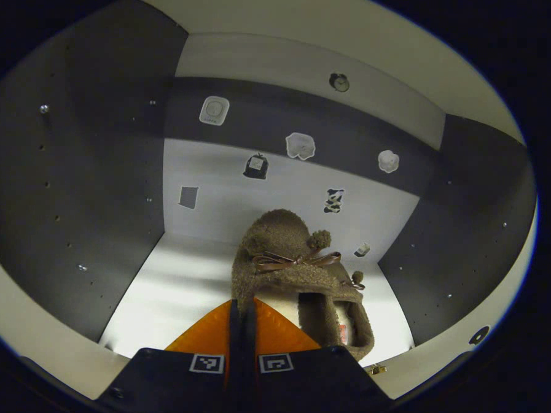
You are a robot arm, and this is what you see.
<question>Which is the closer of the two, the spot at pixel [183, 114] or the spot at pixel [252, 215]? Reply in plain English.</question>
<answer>I'd say the spot at pixel [183, 114].</answer>
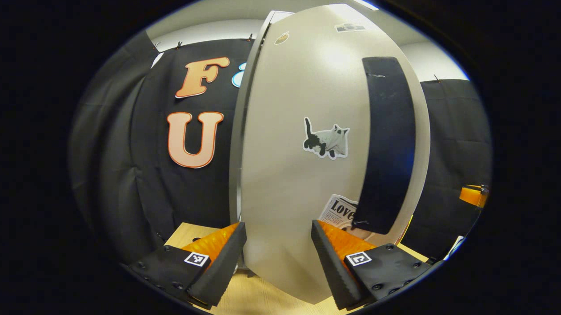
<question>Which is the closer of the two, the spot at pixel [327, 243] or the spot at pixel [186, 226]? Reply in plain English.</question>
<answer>I'd say the spot at pixel [327, 243].</answer>
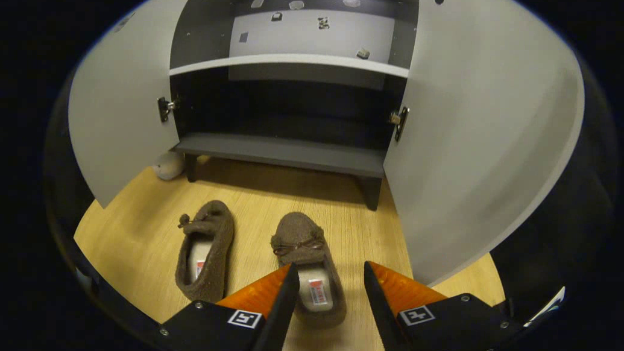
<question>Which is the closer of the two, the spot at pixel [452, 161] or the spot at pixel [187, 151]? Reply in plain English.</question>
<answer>I'd say the spot at pixel [452, 161].</answer>
